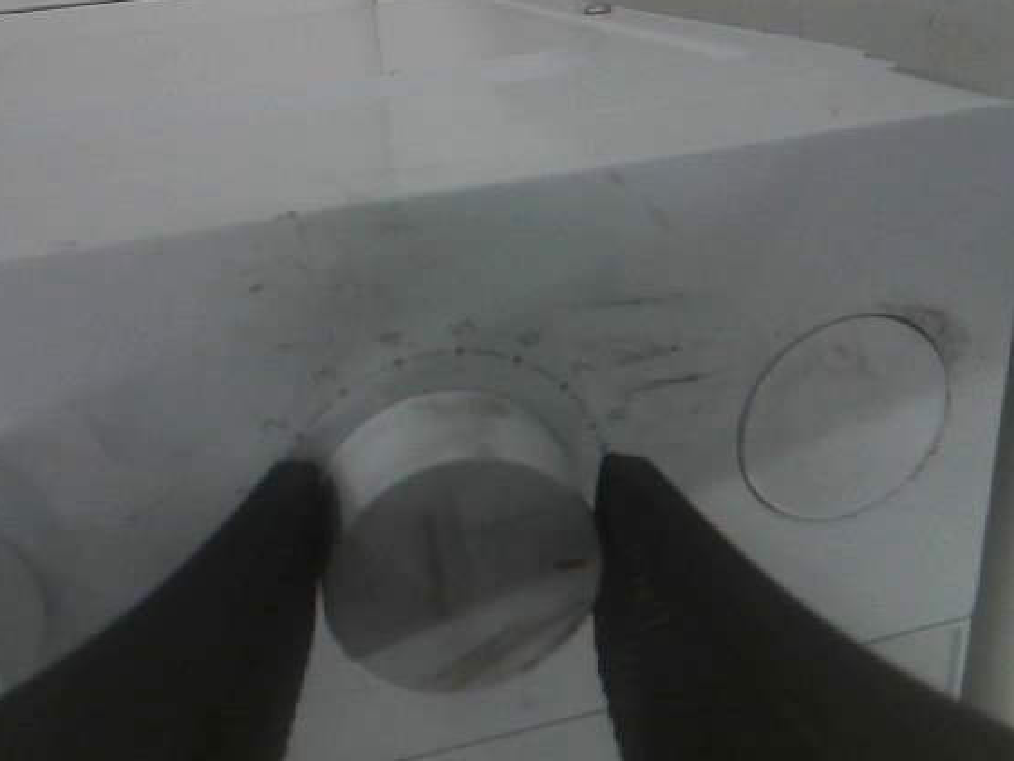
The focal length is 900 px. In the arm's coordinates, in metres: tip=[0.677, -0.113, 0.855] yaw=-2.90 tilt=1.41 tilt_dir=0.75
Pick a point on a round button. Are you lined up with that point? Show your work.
Round button: pixel (846, 418)
Where the gripper would land if lowered straight down: (453, 527)
Offset right in the picture ~ -0.008 m, after correcting for the viewing angle (in raw pixels, the point is right of the landing spot)
Offset up in the picture ~ -0.005 m, after correcting for the viewing angle (in raw pixels, the point is above the landing spot)
Picture right, in the arm's axes = (cos(yaw), sin(yaw)) = (cos(-2.90), sin(-2.90)) = (-0.971, -0.239)
Picture up, in the arm's axes = (-sin(yaw), cos(yaw)) = (0.239, -0.971)
Move = offset right * picture right + offset up * picture up = -0.008 * (-0.971, -0.239) + (-0.005) * (0.239, -0.971) = (0.007, 0.007) m
Goal = tip + move = (0.677, -0.113) + (0.007, 0.007) = (0.684, -0.106) m
Length of the move = sqrt(0.007**2 + 0.007**2) = 0.010 m
Lined up (within 0.02 m)? 0.010 < 0.02, so yes
